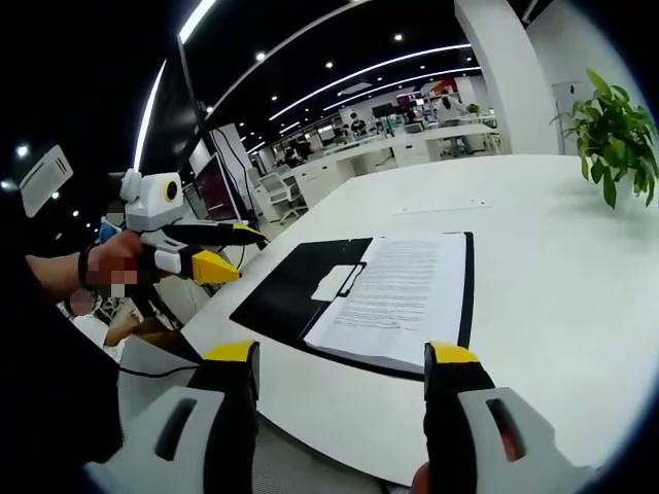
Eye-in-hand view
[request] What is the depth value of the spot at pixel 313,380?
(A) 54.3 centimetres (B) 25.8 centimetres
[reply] (B) 25.8 centimetres
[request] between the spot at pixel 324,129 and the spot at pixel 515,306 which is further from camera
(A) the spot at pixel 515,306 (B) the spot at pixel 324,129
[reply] (B) the spot at pixel 324,129
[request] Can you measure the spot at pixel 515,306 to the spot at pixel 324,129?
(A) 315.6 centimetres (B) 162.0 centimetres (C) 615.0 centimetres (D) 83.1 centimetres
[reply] (C) 615.0 centimetres
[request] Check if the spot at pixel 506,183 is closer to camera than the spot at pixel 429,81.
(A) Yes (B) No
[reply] (A) Yes
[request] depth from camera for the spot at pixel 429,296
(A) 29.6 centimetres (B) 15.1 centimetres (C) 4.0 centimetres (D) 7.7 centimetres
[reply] (A) 29.6 centimetres
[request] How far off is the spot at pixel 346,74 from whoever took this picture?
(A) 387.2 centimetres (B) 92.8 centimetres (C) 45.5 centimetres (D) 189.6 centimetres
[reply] (A) 387.2 centimetres
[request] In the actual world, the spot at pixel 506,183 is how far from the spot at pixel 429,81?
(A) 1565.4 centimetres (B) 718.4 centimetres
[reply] (B) 718.4 centimetres
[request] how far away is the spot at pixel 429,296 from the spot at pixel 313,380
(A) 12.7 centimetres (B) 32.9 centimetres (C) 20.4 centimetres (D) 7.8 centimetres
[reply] (C) 20.4 centimetres
